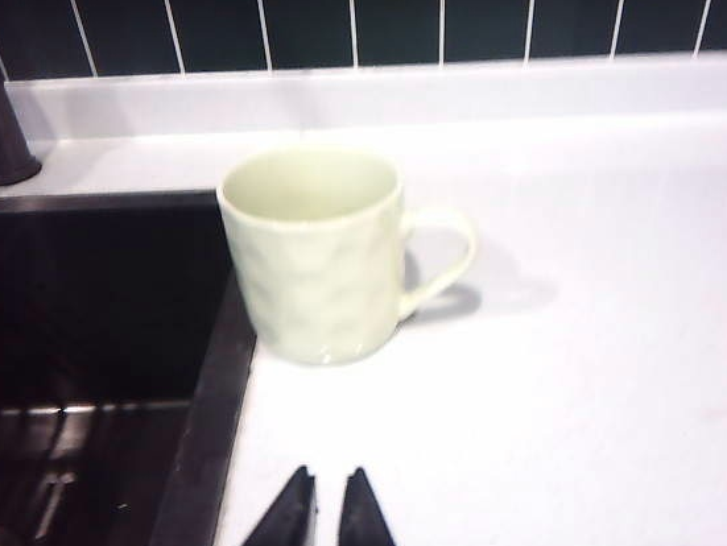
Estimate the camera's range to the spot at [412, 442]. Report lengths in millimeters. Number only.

275

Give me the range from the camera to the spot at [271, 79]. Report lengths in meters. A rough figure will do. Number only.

0.53

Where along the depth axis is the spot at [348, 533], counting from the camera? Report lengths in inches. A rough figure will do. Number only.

3

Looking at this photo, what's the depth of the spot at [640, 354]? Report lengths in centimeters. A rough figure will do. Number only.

31

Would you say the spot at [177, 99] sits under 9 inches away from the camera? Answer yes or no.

No.

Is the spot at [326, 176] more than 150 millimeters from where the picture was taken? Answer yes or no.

Yes.

